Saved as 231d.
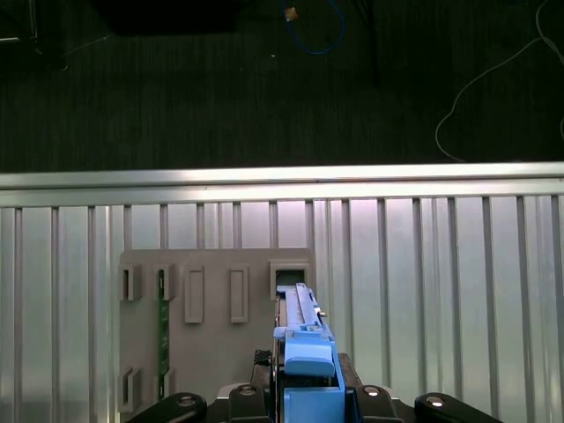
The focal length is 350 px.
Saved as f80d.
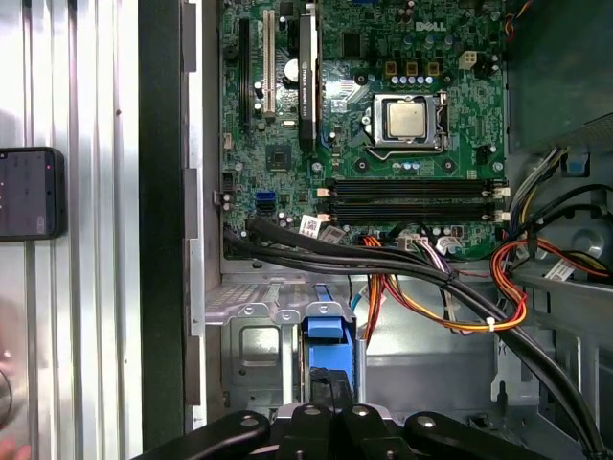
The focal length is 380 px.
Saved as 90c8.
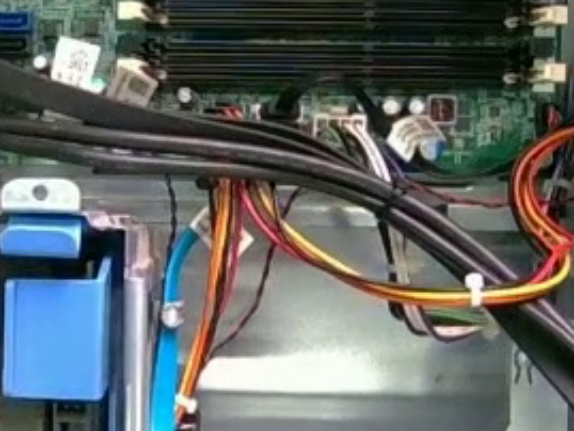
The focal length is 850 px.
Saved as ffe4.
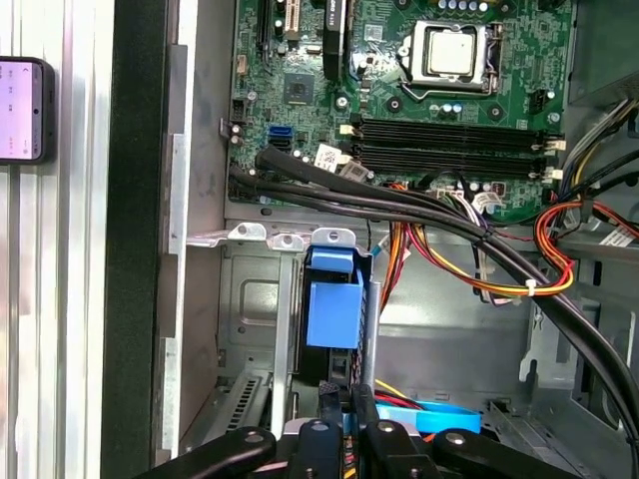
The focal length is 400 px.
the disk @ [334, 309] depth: 15.8 cm
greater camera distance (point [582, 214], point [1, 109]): point [1, 109]
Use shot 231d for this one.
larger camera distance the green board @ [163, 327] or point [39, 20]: point [39, 20]
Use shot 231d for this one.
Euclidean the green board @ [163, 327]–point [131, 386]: 6.4 cm
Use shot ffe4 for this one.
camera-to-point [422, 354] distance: 31.9 cm
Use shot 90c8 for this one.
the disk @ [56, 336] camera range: 17.7 cm
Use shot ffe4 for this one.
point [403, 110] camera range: 29.2 cm
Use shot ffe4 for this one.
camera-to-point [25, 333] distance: 32.2 cm
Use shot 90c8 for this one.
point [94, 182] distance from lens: 32.3 cm
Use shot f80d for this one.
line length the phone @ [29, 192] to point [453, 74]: 38.2 cm
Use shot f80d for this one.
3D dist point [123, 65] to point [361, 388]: 33.4 cm
